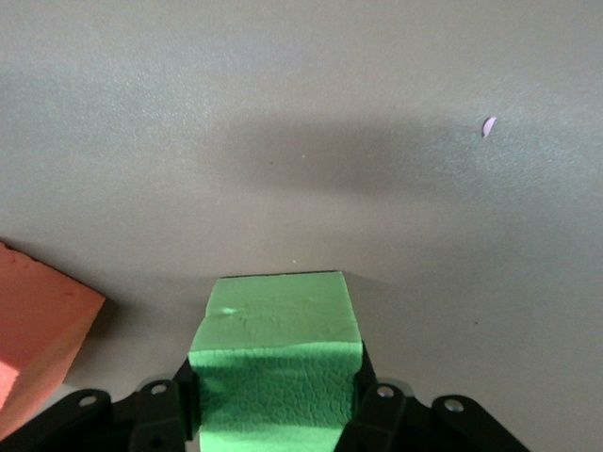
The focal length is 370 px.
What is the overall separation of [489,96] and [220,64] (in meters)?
0.119

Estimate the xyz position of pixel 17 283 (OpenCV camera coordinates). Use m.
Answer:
(-0.123, 0.023, 0.156)

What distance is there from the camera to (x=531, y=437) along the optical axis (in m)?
0.211

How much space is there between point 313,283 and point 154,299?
0.081 metres

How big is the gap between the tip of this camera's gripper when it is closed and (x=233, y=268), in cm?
5.2

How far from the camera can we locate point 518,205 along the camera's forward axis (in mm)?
175

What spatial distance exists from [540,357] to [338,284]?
0.409ft

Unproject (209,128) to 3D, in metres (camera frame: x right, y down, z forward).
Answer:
(-0.042, -0.045, 0.161)

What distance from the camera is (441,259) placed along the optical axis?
0.593 ft

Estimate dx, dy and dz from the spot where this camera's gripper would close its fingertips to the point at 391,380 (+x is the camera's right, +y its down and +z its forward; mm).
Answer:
(58, 20, 34)

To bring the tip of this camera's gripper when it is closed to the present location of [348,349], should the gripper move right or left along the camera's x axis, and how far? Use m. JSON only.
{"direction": "right", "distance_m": 0.026}

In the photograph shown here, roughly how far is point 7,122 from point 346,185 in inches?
5.97

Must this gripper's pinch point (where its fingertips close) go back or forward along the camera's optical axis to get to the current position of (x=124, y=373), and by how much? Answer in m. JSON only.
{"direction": "forward", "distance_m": 0.027}

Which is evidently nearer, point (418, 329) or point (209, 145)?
point (209, 145)

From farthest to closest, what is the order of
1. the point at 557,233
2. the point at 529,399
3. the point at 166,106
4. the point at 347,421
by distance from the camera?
the point at 529,399
the point at 557,233
the point at 166,106
the point at 347,421

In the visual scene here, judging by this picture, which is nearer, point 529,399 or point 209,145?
point 209,145

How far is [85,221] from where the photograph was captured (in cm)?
17.0

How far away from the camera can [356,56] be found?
0.512 feet

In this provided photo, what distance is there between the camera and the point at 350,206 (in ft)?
0.566

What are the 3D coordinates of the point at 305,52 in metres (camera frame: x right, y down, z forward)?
(0.001, -0.076, 0.155)

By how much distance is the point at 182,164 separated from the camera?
16.5 centimetres

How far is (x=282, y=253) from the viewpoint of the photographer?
0.581ft

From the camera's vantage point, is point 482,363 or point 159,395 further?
point 482,363

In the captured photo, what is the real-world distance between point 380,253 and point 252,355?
8.2cm

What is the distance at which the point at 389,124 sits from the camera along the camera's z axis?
16.4cm

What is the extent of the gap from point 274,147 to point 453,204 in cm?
8.9

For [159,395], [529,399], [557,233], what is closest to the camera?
[159,395]
